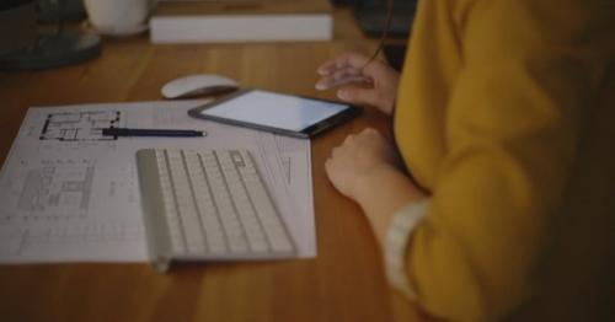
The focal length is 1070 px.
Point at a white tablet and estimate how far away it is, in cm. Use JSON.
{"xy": [277, 112], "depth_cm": 137.4}
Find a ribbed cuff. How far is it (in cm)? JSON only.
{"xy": [401, 245], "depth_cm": 102.5}
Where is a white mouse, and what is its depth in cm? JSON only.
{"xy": [198, 86], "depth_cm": 144.7}
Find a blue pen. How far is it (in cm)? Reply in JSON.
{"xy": [151, 133], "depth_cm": 131.3}
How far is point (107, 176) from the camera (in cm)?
120.4
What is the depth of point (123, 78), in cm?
153.3
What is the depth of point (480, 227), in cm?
97.0
